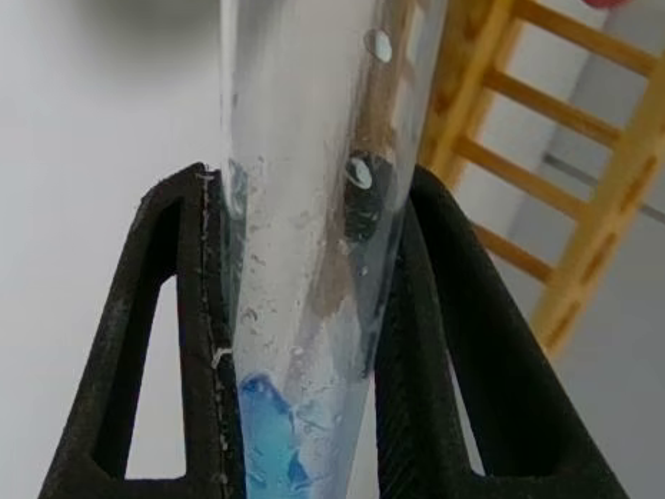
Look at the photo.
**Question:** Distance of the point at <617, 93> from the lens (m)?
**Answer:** 0.516 meters

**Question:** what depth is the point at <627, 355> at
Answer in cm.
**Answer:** 55.2 centimeters

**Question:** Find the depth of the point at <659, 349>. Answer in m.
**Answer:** 0.540 meters

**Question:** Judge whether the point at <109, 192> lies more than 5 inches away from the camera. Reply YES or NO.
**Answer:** YES

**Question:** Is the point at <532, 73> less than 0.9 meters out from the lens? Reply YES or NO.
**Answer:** YES

